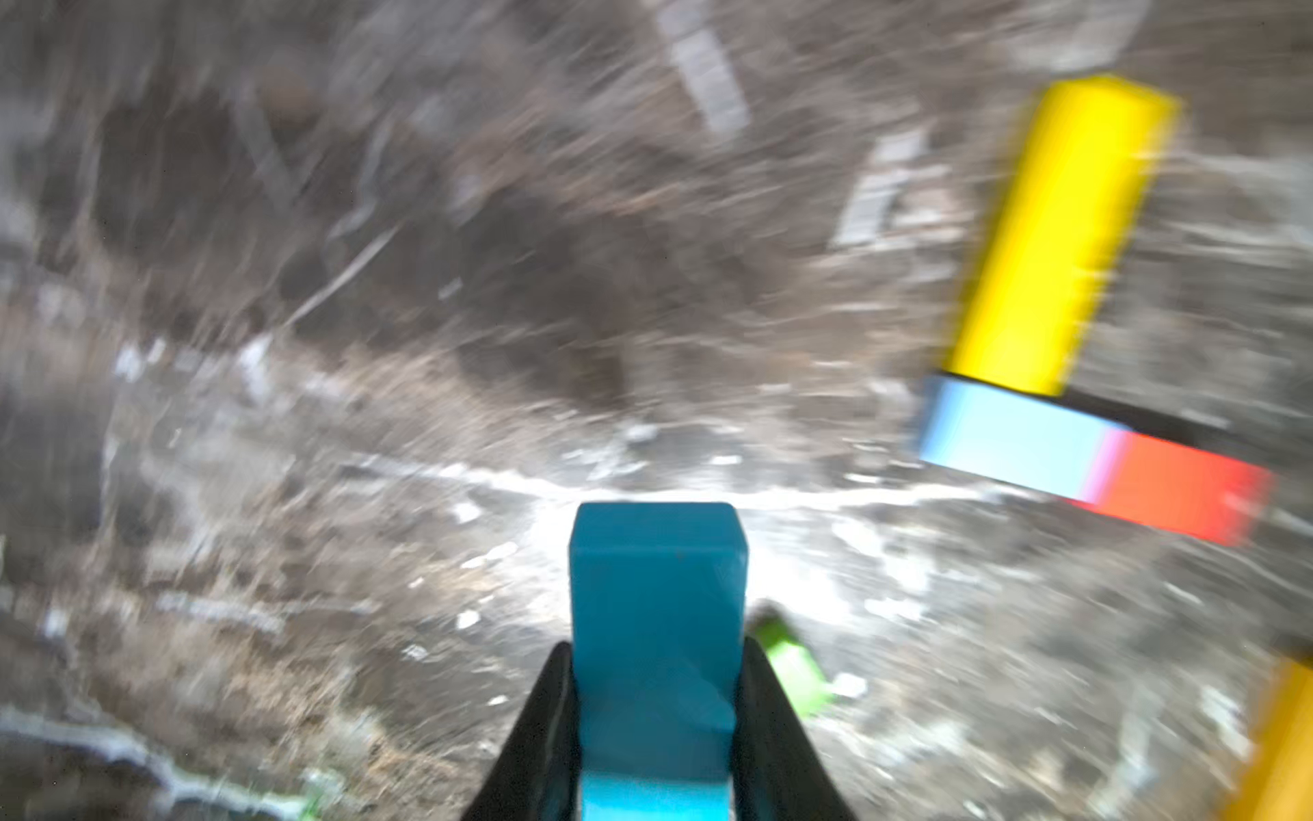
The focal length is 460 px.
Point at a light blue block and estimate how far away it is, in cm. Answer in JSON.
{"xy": [996, 434], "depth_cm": 15.8}
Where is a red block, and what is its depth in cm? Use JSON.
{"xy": [1178, 488], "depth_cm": 16.4}
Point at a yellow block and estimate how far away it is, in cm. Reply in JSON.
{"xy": [1101, 126], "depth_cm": 14.2}
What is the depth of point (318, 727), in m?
0.187
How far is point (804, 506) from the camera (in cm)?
17.6
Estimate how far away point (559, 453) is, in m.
0.170
